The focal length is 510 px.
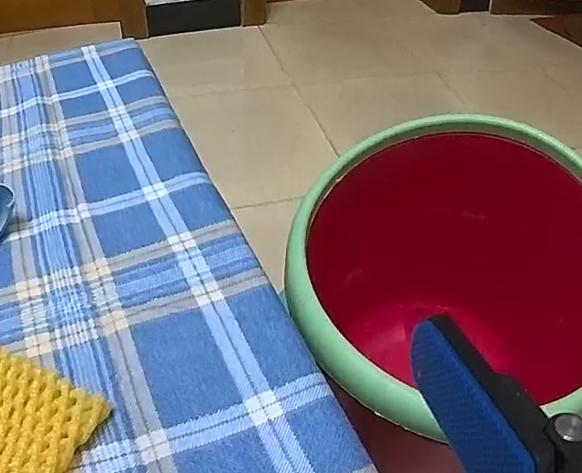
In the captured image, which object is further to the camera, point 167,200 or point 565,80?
point 565,80

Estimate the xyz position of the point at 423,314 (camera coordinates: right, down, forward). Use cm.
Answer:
(14.2, 8.4, 52.6)

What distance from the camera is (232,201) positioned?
1130mm

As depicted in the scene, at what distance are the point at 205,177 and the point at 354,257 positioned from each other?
18.8cm

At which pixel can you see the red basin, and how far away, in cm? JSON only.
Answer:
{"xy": [463, 254], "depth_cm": 46.7}

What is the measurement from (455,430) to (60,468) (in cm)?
14.9

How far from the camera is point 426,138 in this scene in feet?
1.267

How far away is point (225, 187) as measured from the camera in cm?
116.6

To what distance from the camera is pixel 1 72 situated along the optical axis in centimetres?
40.9

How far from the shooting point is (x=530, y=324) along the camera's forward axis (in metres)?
0.438

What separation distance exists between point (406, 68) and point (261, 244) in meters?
0.928

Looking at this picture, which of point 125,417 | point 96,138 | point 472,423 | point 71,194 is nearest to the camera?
point 472,423

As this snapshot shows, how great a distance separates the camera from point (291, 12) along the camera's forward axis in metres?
1.930

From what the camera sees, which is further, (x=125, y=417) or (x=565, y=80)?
(x=565, y=80)

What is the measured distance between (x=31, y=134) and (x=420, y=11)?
6.779ft

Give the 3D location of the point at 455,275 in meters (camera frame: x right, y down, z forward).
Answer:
(0.165, 0.042, 0.489)

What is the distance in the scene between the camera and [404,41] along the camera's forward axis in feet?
5.822

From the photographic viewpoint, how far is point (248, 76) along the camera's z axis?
1532 millimetres
